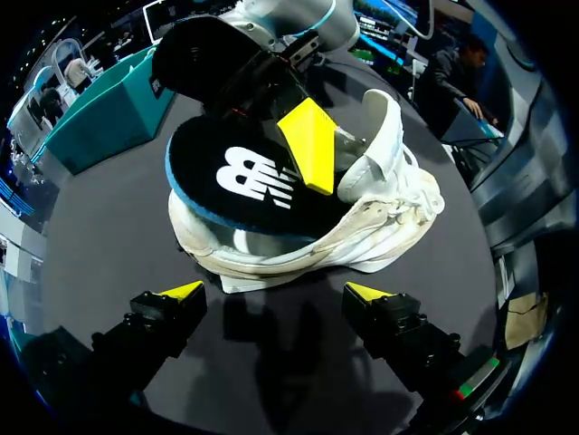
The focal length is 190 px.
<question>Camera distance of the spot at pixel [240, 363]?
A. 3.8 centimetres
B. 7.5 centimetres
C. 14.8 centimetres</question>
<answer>C</answer>
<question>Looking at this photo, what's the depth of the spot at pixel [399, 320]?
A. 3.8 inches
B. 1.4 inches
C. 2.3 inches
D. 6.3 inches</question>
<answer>C</answer>
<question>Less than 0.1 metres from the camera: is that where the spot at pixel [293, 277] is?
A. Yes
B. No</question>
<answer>B</answer>
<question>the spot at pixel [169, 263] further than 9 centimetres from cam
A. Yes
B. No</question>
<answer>A</answer>
